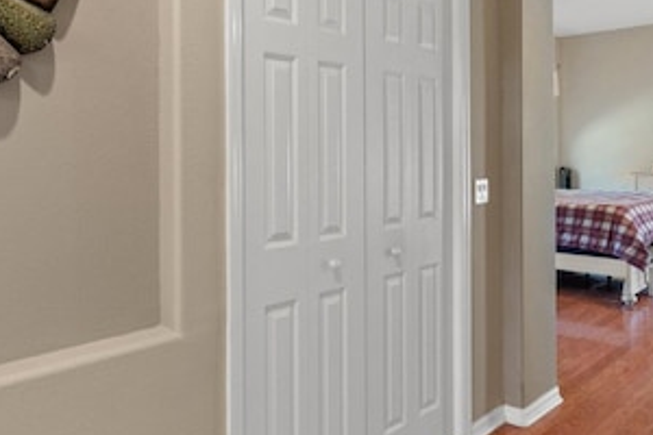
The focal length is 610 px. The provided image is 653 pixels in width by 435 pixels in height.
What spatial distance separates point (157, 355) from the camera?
1618 millimetres

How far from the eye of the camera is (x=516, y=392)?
3.05 meters

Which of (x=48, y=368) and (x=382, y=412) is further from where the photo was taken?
(x=382, y=412)

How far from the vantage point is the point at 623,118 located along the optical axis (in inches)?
333

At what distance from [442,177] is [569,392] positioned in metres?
1.57

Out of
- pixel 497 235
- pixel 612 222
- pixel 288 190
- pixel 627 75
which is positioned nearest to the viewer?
pixel 288 190

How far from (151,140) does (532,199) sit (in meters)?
2.00

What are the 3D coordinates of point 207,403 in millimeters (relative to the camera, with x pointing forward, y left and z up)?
(1755, 338, -513)

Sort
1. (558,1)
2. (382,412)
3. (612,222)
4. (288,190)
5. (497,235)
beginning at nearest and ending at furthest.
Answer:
(288,190) < (382,412) < (497,235) < (612,222) < (558,1)

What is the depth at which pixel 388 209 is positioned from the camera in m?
2.38

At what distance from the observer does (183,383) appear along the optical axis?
1.69 meters

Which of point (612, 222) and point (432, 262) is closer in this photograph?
point (432, 262)

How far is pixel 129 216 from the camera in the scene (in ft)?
5.21

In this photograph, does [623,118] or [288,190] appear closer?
[288,190]

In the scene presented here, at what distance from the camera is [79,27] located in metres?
1.45

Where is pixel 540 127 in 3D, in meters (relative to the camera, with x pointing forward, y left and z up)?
(3.05, -1.04, 0.45)

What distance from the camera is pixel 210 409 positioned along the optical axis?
1.76 m

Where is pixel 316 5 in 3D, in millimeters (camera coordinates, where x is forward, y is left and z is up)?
(1992, 37, 711)

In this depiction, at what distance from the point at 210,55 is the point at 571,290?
484 centimetres

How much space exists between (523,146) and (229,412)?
185cm

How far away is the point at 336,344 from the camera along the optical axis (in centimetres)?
221

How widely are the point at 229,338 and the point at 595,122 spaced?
8.14 metres

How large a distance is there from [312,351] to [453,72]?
4.37 ft
